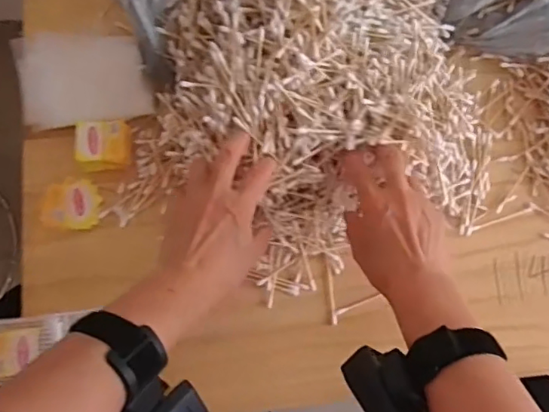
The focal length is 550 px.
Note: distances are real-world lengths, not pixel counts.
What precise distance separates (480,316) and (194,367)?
282mm

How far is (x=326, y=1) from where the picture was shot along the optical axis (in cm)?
50.3

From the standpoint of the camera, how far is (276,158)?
0.491 meters

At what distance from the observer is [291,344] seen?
0.519 metres

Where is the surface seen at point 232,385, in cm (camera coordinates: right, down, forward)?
(-3.7, 15.8, 48.5)

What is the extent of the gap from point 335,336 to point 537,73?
0.354m

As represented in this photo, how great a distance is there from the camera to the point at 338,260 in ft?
1.765

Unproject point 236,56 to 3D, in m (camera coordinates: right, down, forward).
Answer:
(-0.034, -0.132, 0.487)

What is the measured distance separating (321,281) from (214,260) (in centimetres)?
15.6

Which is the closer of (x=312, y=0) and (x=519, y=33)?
(x=312, y=0)

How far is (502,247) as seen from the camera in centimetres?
55.8

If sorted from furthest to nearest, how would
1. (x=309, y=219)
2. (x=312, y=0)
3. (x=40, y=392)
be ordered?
(x=309, y=219) > (x=312, y=0) > (x=40, y=392)

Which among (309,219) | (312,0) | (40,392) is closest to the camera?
(40,392)

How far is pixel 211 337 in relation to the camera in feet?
1.665

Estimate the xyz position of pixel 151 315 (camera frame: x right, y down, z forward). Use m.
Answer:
(-0.081, 0.073, 0.364)

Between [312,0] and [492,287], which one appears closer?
[312,0]

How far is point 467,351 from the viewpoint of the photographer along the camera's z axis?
0.351 metres

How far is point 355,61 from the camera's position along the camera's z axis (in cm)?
51.8

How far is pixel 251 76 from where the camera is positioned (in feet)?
1.621

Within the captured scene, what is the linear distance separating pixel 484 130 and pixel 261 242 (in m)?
0.276

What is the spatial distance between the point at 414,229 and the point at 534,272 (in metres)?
0.197

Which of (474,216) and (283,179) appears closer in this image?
(283,179)

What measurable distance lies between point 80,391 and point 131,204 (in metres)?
0.250
